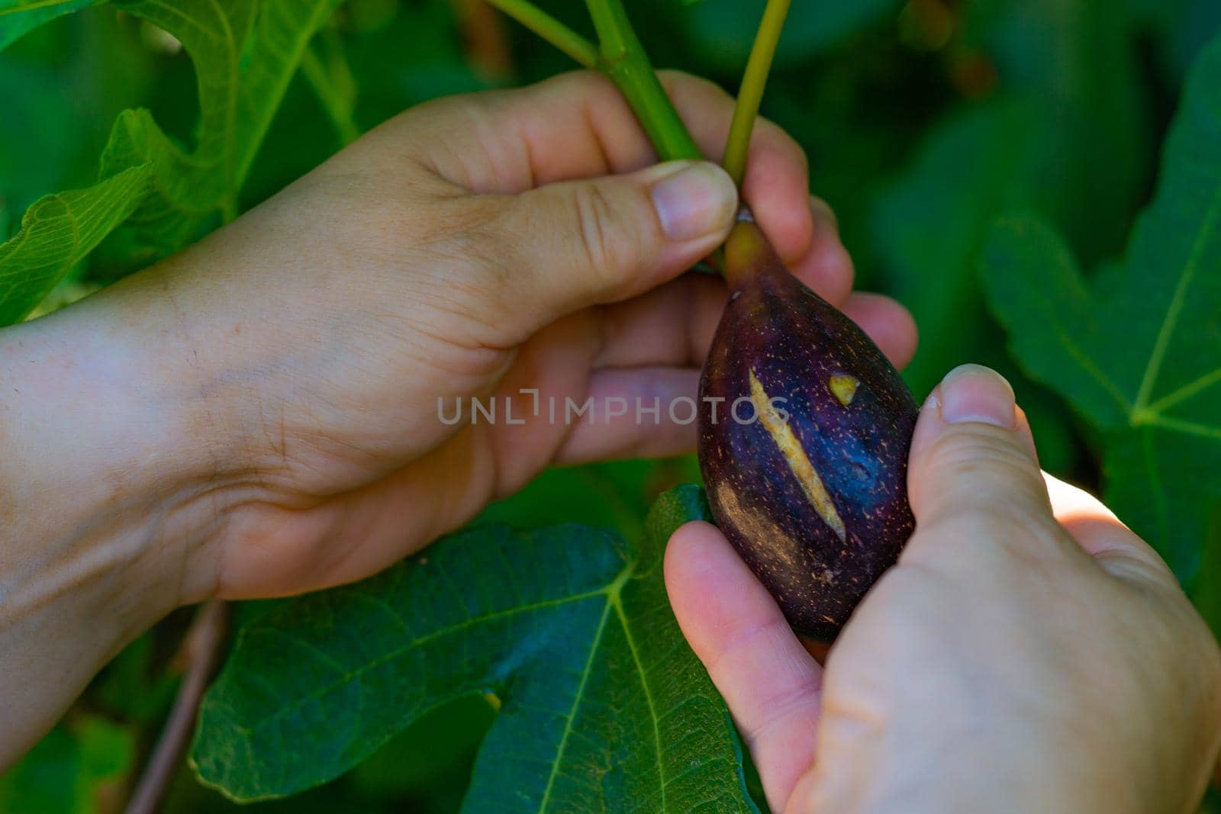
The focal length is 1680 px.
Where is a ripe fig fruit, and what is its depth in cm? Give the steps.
Pixel: (803, 441)
Edges: (751, 225), (839, 628)
Size in the image = √((839 - 751)² + (628 - 225)²) = 412 px
True size ≈ 7.3 cm
Distance from the camera = focal length · true size / size in the image = 1680 · 7.3 / 412 = 29.8 cm
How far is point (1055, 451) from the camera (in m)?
0.42
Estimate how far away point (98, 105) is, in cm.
42.5
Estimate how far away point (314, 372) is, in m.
0.32
